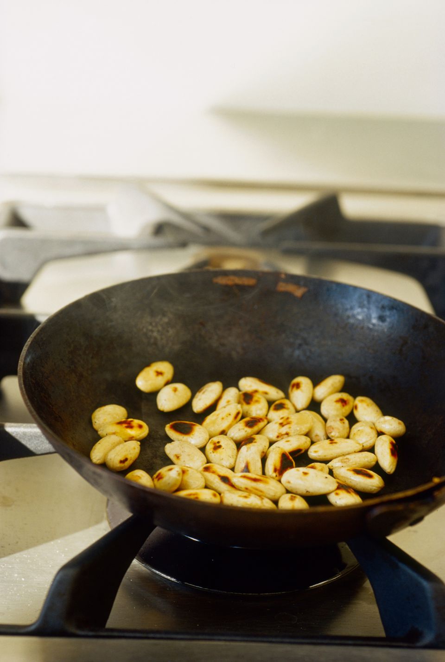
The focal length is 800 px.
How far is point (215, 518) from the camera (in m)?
0.28
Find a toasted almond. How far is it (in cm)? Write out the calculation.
Location: (308, 482)
Edges: (281, 479), (336, 485)
Apparent span = √((336 - 281)² + (485 - 479)²) = 55 px
Real span ≈ 2.3 cm
Distance = focal length · real span / apparent span = 800 · 2.3 / 55 = 33.5 cm
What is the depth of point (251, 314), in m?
0.44
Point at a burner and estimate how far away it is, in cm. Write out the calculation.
Location: (238, 563)
Edges: (111, 525), (357, 567)
Apparent span = √((357 - 111)² + (567 - 525)²) = 250 px
Real span ≈ 10.4 cm
Distance = focal length · real span / apparent span = 800 · 10.4 / 250 = 33.3 cm
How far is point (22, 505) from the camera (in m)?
0.36
